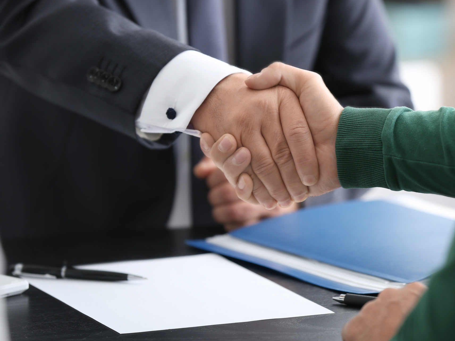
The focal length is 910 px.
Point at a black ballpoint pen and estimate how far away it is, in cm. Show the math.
Location: (68, 273)
Endpoints: (10, 269), (145, 278)
Span in the image = sqrt((145 - 10)**2 + (278 - 269)**2) = 135 px
Physical span ~ 13.2 cm
Distance from the camera = focal length * physical span / span in the image = 910 * 13.2 / 135 = 89.0 cm
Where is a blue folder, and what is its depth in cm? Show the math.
Location: (352, 241)
Endpoints: (186, 241), (449, 241)
Span in the image = 449 - 186 = 263 px
Physical span ~ 28.5 cm
Distance from the camera = focal length * physical span / span in the image = 910 * 28.5 / 263 = 98.6 cm
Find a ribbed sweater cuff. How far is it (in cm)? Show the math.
Location: (361, 148)
Endpoints: (359, 188), (362, 109)
Span in the image = sqrt((362 - 359)**2 + (188 - 109)**2) = 79 px
Physical span ~ 8.2 cm
Distance from the camera = focal length * physical span / span in the image = 910 * 8.2 / 79 = 94.5 cm
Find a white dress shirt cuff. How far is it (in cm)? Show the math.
Location: (180, 93)
Endpoints: (138, 135), (214, 58)
Span in the image = sqrt((214 - 138)**2 + (135 - 58)**2) = 108 px
Physical span ~ 11.7 cm
Distance from the camera = focal length * physical span / span in the image = 910 * 11.7 / 108 = 98.6 cm
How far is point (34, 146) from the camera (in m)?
1.239
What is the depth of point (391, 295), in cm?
72.8
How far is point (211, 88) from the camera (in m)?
0.997
